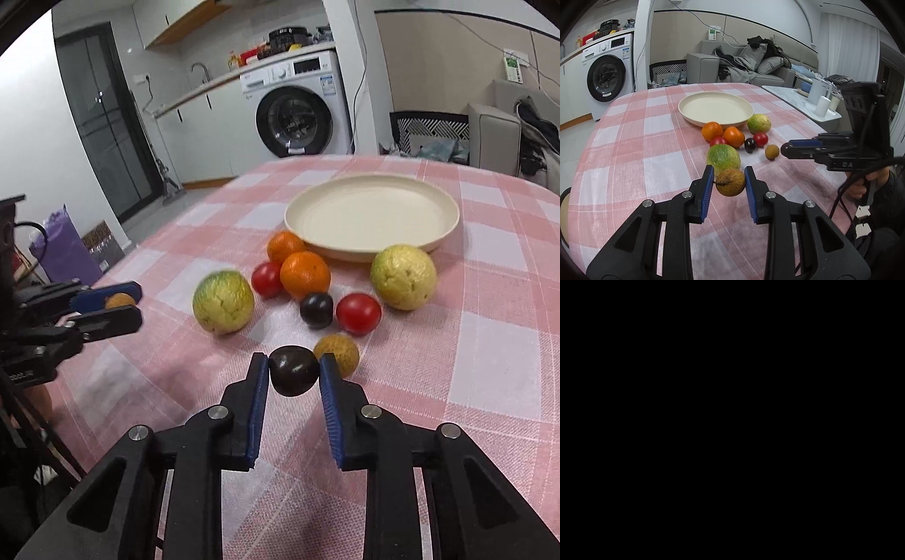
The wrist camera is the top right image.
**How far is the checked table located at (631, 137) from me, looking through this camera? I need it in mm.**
~230 millimetres

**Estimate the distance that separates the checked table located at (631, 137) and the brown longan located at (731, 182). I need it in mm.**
~249 millimetres

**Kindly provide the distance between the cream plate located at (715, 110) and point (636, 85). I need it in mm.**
~1191 millimetres

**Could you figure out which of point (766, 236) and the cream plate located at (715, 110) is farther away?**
the cream plate located at (715, 110)

